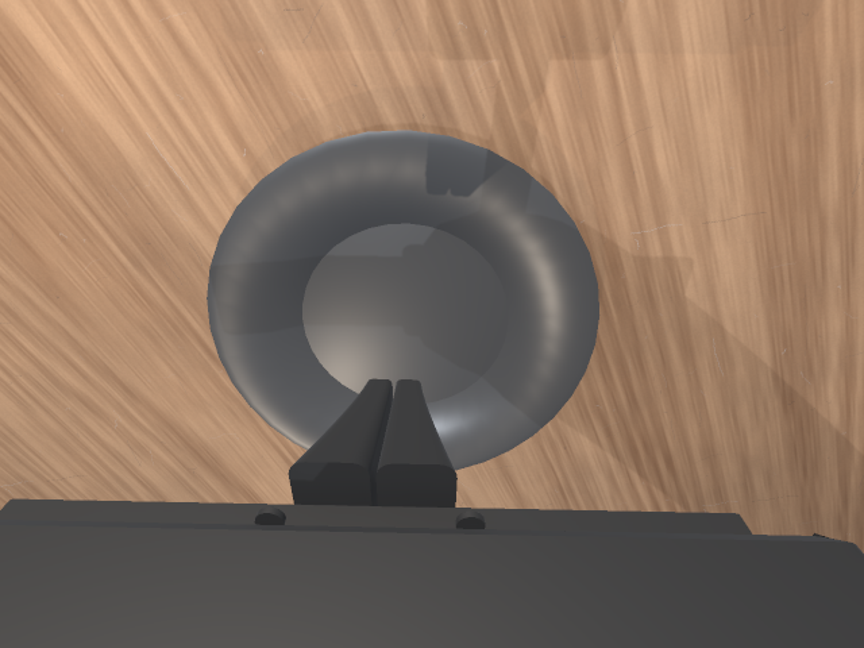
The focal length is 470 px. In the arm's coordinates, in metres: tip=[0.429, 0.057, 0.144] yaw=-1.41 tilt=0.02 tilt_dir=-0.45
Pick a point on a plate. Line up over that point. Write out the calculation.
Plate: at (404, 290)
Going straight down, the gripper lands at: (406, 293)
Gap right in the picture ≈ -0.001 m
Gap up in the picture ≈ 0.001 m
Picture right, in the arm's axes = (cos(yaw), sin(yaw)) = (cos(-1.41), sin(-1.41)) = (0.160, -0.987)
Picture up, in the arm's axes = (-sin(yaw), cos(yaw)) = (0.987, 0.160)
Move = gap right × picture right + gap up × picture up = -0.001 × (0.160, -0.987) + 0.001 × (0.987, 0.160) = (0.001, 0.001) m
New position = tip + move = (0.429, 0.057) + (0.001, 0.001) = (0.430, 0.058) m
Distance to move = √(0.001² + 0.001²) = 0.001 m
Lined up to begin with (within 0.02 m)? 0.001 < 0.02, so yes
